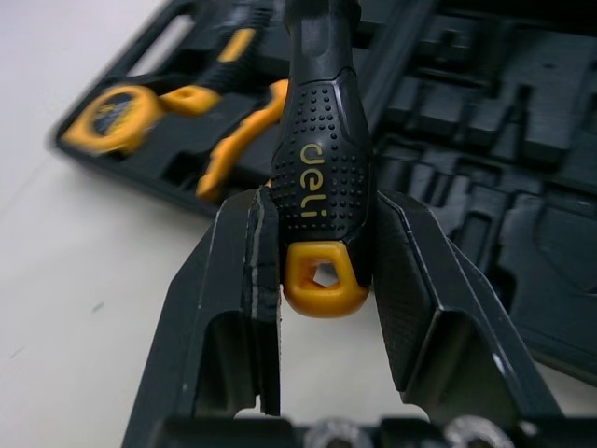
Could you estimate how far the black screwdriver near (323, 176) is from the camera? 82mm
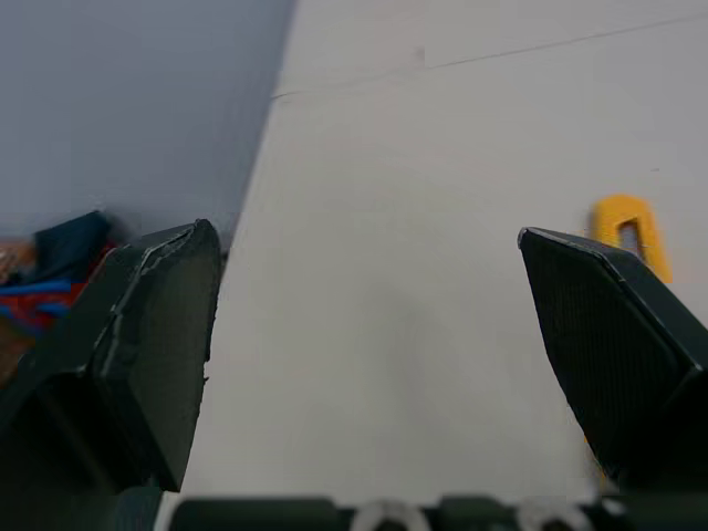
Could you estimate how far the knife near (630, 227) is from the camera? 203mm
